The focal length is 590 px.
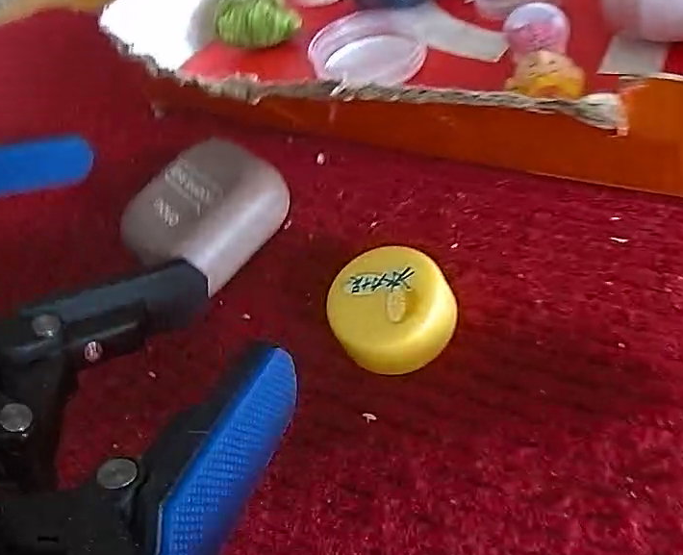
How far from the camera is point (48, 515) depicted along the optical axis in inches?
3.00

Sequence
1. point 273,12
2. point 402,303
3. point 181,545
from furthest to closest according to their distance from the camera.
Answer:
point 273,12 → point 402,303 → point 181,545

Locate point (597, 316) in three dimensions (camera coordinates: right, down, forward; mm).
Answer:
(62, 11, 134)

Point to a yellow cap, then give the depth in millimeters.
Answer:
(393, 311), 141 millimeters

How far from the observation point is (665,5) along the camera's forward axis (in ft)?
0.511

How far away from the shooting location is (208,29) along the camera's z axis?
259mm

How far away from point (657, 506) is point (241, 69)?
224 millimetres

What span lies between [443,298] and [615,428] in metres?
0.051

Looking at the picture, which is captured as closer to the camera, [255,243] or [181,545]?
[181,545]

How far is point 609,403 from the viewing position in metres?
0.123

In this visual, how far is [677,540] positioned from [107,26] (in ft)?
0.853

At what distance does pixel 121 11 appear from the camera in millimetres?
223

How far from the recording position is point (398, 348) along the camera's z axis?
0.139 metres

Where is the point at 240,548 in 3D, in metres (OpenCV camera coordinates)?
(-0.029, 0.068, 0.138)

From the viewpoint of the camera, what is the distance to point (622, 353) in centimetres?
12.7

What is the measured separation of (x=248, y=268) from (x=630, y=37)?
152mm

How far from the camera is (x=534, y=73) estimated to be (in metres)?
0.165

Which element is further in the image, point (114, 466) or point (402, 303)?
point (402, 303)
